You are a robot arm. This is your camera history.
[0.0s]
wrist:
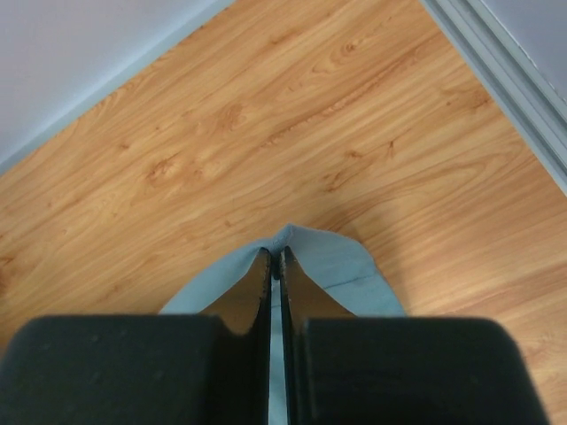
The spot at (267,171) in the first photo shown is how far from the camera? 391 mm
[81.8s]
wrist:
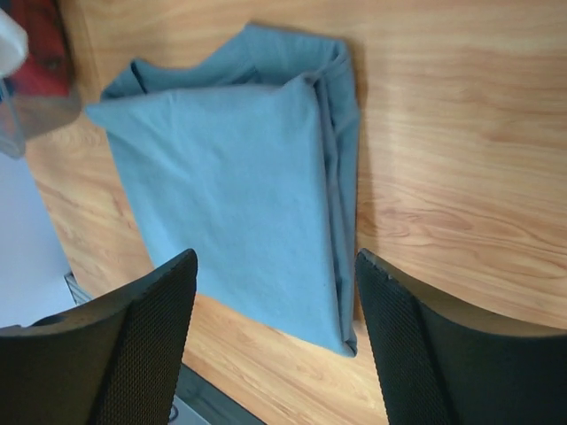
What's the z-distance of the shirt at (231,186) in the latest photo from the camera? 272 mm
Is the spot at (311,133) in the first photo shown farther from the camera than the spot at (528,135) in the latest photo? Yep
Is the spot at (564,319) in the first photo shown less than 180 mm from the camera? Nope
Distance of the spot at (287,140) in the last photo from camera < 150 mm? Nope
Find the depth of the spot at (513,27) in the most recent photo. 152 mm
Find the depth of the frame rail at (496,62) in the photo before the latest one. 336 mm
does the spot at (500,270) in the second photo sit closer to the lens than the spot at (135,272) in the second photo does Yep
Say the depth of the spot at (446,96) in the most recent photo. 180 mm
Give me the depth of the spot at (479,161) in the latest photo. 182 mm
